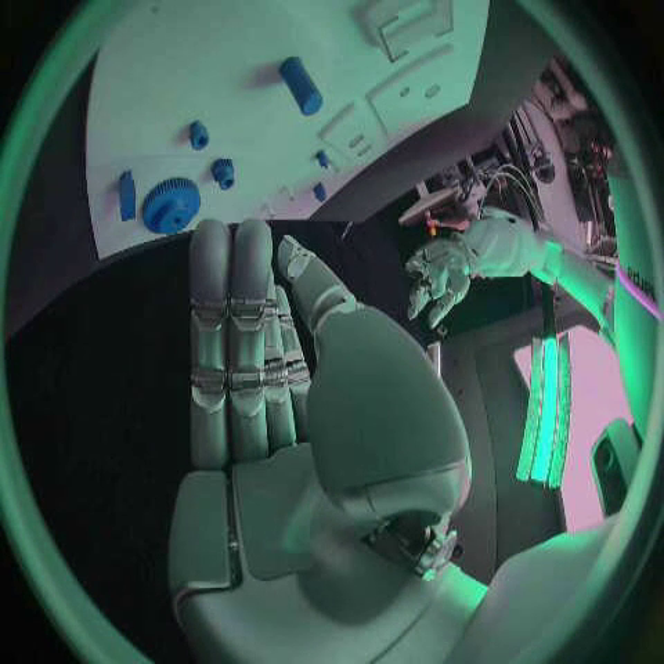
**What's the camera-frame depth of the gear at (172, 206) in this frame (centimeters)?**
Roughly 12.0 centimeters.

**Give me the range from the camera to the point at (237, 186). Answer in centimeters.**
Roughly 17.6 centimeters.

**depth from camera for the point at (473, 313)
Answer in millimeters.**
Roughly 2317 millimeters.

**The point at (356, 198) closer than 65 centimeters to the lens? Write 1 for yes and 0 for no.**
1

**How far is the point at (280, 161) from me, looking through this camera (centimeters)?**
Roughly 18.1 centimeters.

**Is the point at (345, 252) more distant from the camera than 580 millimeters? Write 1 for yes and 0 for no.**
1

